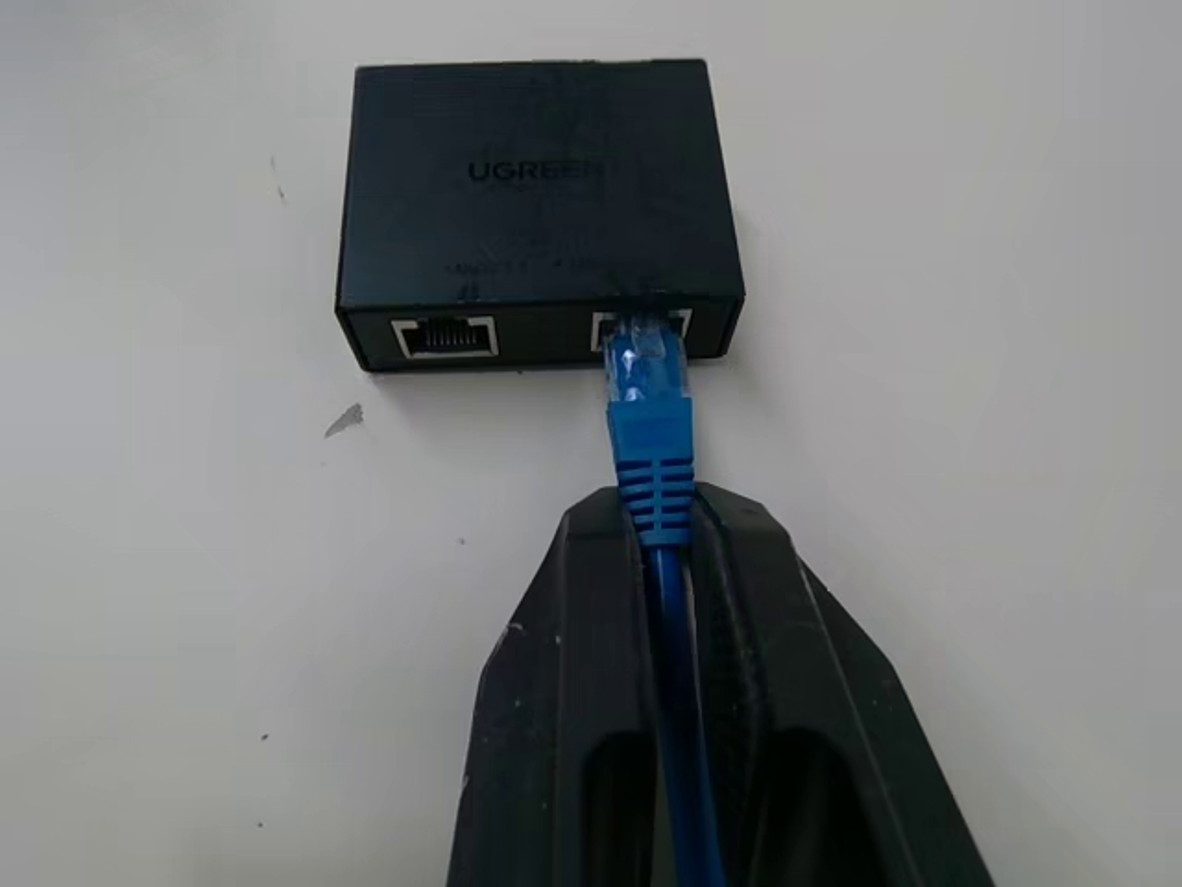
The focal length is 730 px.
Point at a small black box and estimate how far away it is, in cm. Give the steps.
Position in the image: (530, 202)
Edges: (344, 220), (730, 206)
Size in pixels = √((730 − 344)² + (220 − 206)²) = 386 px
Physical size ≈ 5.6 cm
Distance from the camera = focal length × physical size / size in pixels = 730 × 5.6 / 386 = 10.6 cm
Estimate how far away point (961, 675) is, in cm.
10.4
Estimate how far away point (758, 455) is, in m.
0.115
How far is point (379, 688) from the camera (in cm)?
10.1
